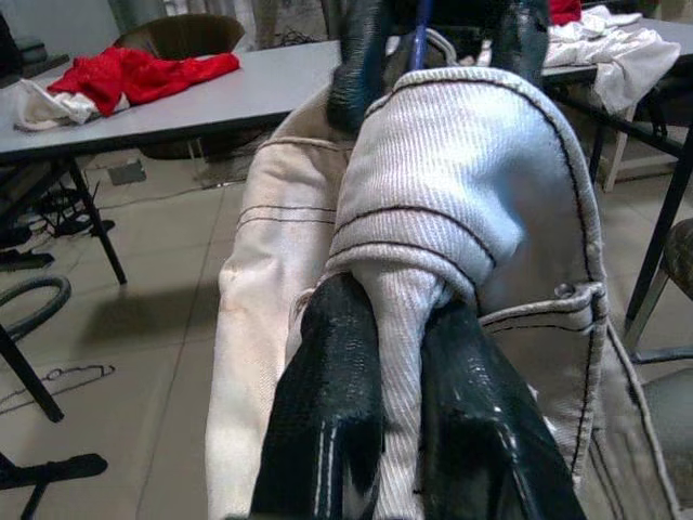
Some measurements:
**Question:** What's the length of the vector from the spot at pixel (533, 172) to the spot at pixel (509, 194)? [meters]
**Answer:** 0.006

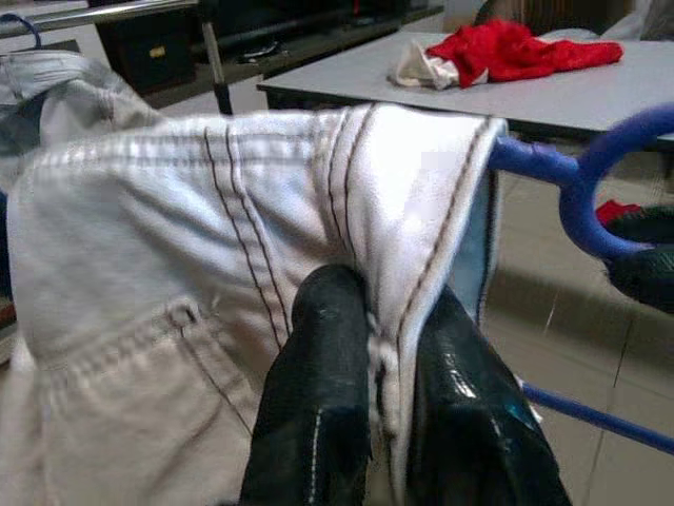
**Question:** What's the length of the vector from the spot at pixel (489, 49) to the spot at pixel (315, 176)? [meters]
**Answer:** 0.857

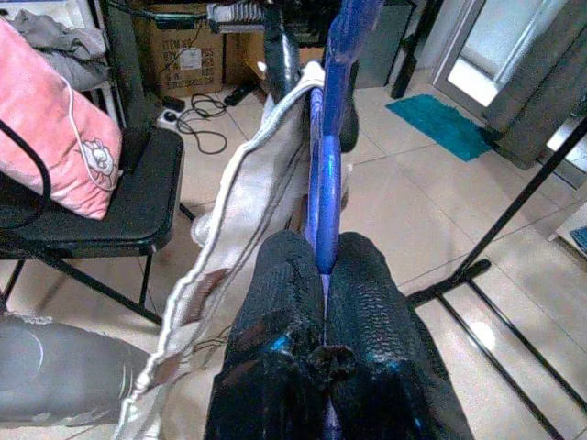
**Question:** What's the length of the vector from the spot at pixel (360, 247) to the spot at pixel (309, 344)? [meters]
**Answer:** 0.033

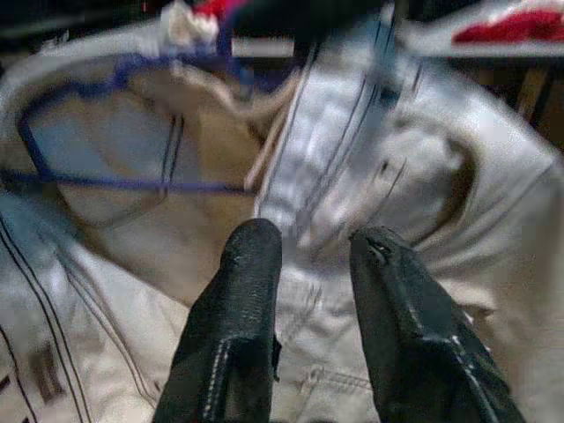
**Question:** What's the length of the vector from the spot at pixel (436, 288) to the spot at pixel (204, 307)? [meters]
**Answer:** 0.044

